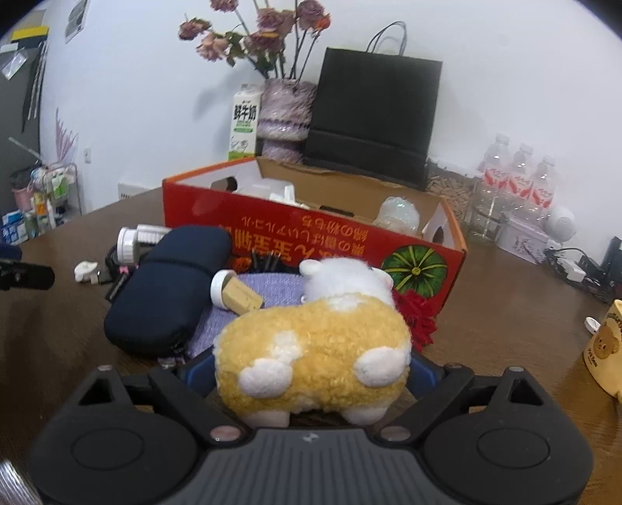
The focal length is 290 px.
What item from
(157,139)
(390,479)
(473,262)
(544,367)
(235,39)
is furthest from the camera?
(157,139)

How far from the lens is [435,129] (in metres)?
0.551

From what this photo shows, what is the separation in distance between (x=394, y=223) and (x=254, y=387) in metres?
0.313

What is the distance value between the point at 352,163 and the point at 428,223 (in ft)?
0.752

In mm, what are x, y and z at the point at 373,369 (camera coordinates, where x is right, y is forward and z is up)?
(23, 102, -32)

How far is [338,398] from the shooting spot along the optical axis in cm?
10.5

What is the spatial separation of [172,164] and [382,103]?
0.784m

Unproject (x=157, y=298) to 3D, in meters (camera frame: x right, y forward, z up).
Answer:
(-0.106, 0.179, -0.012)

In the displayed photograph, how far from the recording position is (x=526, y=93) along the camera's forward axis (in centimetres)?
40.9

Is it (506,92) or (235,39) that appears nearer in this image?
(506,92)

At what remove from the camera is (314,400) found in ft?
0.347

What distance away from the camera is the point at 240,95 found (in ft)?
1.958

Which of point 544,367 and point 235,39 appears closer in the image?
point 544,367

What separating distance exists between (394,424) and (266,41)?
2.090 feet

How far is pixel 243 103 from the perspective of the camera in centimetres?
60.6

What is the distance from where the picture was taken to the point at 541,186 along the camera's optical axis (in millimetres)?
459

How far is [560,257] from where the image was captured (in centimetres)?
46.1

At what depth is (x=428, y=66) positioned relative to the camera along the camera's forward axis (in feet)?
1.319

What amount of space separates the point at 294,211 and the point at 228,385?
0.184 metres

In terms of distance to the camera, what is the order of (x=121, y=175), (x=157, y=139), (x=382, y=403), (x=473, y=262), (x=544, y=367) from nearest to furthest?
1. (x=382, y=403)
2. (x=544, y=367)
3. (x=473, y=262)
4. (x=157, y=139)
5. (x=121, y=175)

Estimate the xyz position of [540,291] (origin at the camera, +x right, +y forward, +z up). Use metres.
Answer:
(0.364, 0.355, -0.017)

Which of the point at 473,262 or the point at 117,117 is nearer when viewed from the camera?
the point at 473,262

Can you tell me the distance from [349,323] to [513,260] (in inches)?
19.44
